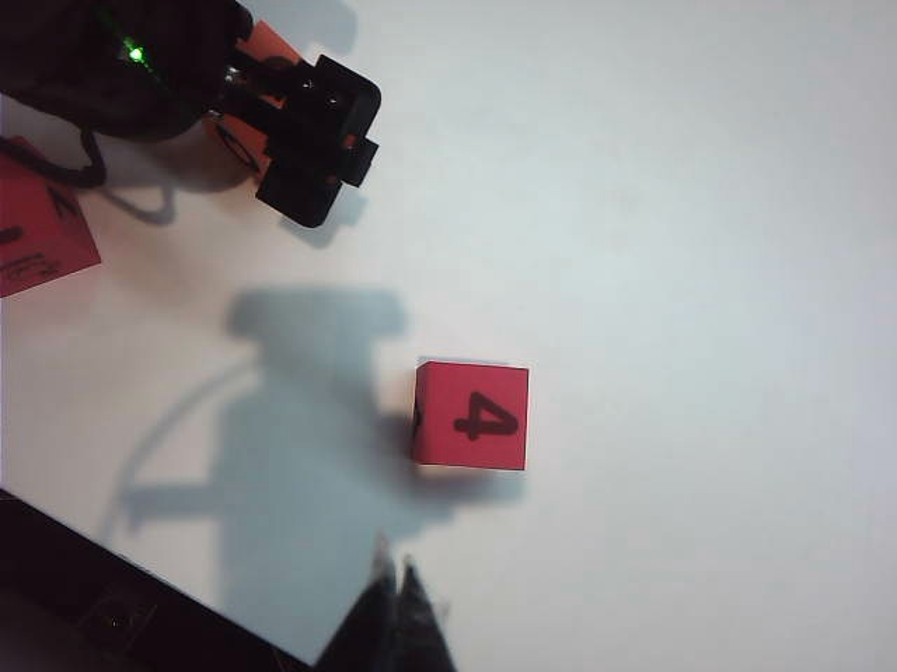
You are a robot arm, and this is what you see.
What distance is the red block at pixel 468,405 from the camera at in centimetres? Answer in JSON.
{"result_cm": 30.7}
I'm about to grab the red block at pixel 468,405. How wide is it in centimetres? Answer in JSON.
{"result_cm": 5.4}
